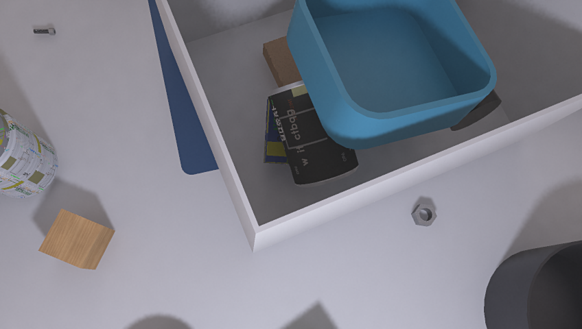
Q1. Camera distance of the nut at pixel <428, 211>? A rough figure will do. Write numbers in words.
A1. Fifty-nine centimetres.

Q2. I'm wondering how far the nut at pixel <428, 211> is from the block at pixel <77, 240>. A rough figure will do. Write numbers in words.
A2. Forty-two centimetres.

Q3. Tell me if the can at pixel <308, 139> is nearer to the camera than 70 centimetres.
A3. Yes.

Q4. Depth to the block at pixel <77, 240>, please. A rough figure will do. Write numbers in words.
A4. Fifty centimetres.

